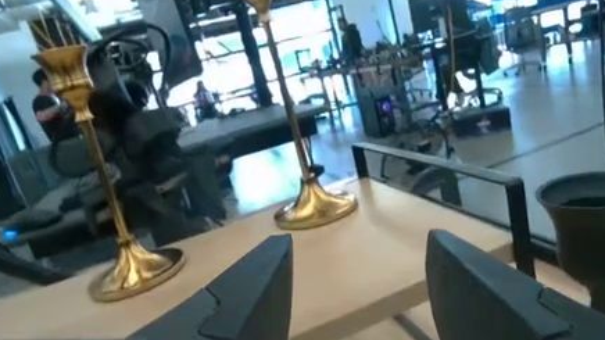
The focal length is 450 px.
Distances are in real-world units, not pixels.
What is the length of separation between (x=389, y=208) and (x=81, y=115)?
0.217 m

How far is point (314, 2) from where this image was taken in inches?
176.55

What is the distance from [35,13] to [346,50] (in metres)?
3.086

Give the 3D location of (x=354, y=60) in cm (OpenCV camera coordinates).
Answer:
(53.2, -110.9, 453.2)

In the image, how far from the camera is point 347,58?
452.6cm

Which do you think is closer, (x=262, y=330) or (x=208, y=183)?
(x=262, y=330)

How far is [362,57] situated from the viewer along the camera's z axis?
453.7cm

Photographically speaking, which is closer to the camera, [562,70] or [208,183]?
[208,183]

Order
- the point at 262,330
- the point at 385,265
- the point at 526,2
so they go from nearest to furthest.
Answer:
1. the point at 262,330
2. the point at 385,265
3. the point at 526,2

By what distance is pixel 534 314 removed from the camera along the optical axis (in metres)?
0.064

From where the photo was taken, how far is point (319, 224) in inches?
12.99

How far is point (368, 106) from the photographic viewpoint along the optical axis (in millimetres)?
4845

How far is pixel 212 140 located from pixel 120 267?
28.62 inches

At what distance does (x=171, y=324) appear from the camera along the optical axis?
6.3 cm

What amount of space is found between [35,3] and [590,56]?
5.892 meters

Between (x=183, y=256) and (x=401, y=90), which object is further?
(x=401, y=90)

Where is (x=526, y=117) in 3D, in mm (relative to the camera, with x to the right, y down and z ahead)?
(2211, -519, 4318)

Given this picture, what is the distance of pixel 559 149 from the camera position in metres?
3.185

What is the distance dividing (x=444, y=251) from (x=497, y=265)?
1.2 cm

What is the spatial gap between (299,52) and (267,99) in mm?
3169

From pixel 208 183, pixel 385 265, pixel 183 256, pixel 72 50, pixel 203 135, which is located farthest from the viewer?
pixel 203 135

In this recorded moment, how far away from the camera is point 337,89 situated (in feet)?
16.211

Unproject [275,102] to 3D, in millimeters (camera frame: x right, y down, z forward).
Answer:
(-90, -229, 1525)
